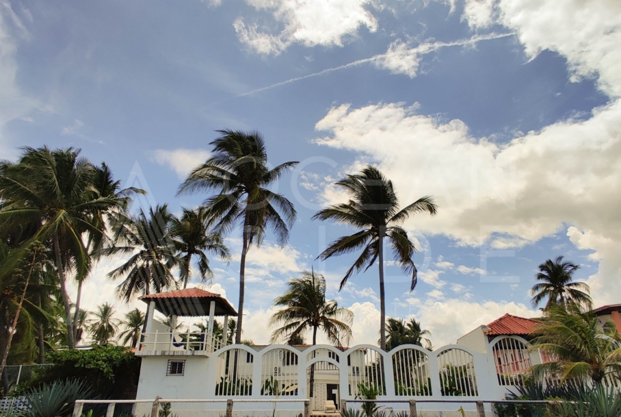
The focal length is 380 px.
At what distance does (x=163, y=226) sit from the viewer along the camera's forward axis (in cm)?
2409

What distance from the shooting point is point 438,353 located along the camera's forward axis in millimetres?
12994

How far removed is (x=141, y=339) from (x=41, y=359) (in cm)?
764

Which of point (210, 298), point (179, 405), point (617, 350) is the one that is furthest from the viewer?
point (210, 298)

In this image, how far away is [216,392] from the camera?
13.2 m

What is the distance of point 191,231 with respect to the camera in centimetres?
2285

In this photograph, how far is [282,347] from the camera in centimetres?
1323

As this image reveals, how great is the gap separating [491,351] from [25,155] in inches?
891

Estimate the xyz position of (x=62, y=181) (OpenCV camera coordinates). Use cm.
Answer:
(-1189, -126, 1882)

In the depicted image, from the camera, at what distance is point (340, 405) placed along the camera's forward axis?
437 inches

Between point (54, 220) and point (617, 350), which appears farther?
point (54, 220)

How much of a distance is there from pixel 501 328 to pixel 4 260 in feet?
66.8

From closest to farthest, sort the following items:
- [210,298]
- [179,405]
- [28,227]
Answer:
[179,405] → [210,298] → [28,227]

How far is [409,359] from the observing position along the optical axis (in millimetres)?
12923

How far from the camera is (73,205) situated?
1879cm

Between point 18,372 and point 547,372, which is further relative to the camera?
point 18,372

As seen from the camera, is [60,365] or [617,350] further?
[60,365]

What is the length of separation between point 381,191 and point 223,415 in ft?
40.8

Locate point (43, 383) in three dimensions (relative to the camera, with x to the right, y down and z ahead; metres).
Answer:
(-9.35, 6.16, 13.33)

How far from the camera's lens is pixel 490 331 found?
45.2 ft

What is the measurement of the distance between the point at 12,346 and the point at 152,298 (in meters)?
8.71

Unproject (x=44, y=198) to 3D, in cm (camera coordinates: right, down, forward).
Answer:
(-1231, -43, 1816)

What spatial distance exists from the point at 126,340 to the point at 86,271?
27.6 meters
